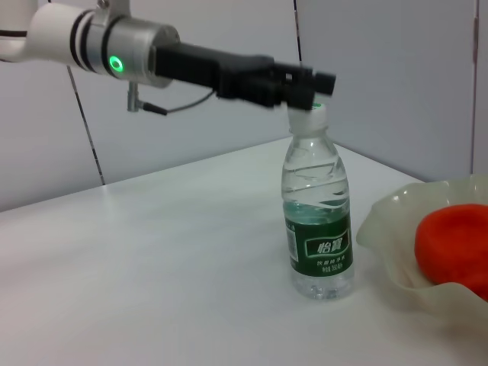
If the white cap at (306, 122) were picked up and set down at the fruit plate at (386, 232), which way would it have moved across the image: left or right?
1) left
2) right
2

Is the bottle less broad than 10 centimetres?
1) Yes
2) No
1

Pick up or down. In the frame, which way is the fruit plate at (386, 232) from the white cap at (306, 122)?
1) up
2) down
2

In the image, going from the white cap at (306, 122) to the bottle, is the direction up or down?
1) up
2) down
2

